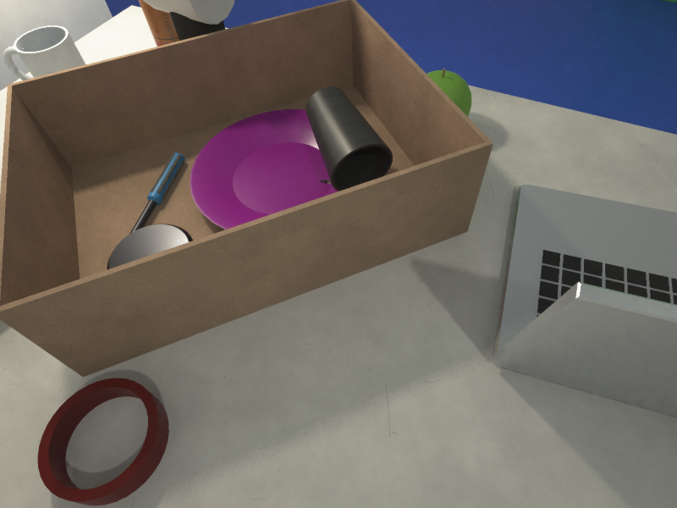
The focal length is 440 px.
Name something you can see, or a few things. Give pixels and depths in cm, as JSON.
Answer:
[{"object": "cup", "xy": [345, 138], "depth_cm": 42.1}, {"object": "screwdriver", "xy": [161, 188], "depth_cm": 51.3}, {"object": "plate", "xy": [259, 168], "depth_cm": 53.9}]

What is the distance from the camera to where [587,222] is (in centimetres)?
45.9

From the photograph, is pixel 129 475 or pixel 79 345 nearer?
pixel 129 475

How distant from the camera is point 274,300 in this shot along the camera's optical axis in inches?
16.93

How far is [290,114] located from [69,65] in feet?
1.058

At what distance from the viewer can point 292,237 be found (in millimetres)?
368

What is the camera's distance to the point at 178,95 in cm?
54.8

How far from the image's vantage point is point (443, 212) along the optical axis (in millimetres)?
429

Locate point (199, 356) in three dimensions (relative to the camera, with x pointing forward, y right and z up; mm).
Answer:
(408, -128, -94)

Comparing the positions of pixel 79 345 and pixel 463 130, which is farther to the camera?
pixel 463 130

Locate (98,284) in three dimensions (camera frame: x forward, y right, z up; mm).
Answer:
(322, -174, -22)

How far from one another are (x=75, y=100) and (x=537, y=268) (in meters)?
0.533

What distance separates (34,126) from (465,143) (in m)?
0.462

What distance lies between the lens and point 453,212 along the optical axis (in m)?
0.436

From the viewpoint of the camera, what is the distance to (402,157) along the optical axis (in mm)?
544

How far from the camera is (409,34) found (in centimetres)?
187.5

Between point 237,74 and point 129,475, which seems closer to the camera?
point 129,475

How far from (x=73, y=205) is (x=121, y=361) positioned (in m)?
0.224
